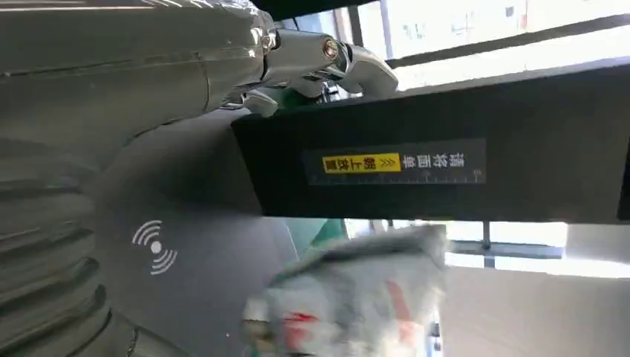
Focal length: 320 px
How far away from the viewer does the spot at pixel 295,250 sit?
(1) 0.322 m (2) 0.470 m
2
